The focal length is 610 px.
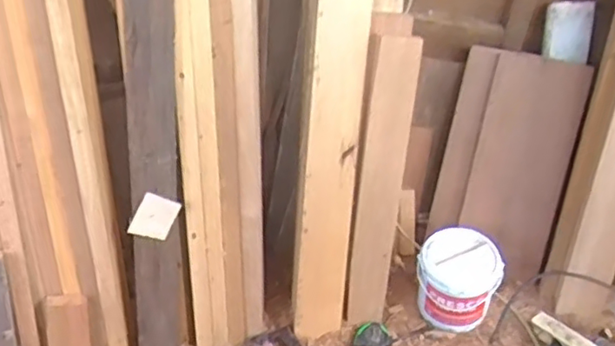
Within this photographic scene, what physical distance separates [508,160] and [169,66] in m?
0.837

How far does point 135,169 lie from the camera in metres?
1.172

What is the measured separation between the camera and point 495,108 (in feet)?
4.707

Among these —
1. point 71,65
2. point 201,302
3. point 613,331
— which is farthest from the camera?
point 613,331

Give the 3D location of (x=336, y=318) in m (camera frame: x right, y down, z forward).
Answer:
(0.068, 0.339, 1.410)

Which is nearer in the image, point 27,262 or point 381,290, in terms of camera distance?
point 27,262

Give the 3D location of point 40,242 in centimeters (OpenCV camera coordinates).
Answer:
(-52.8, 13.8, 119.6)

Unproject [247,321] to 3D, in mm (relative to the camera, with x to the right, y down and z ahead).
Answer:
(-137, 341, 1393)

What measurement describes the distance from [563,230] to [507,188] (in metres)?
0.160

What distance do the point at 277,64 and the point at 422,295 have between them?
2.166 feet

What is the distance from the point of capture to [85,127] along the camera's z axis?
1090mm

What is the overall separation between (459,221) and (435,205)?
82 mm

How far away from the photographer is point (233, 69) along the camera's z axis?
1110 millimetres

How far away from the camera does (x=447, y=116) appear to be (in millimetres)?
1533

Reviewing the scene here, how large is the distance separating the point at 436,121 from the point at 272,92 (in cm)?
42.7

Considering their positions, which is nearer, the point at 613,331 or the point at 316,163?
the point at 316,163

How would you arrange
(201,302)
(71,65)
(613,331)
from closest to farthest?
(71,65)
(201,302)
(613,331)

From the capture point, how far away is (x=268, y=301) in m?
1.479

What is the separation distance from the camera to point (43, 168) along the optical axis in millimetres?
1131

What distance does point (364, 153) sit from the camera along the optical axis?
1.274 metres

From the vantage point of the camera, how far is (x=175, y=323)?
135.4cm

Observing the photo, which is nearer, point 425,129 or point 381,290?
point 381,290

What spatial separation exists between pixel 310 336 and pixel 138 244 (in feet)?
1.512
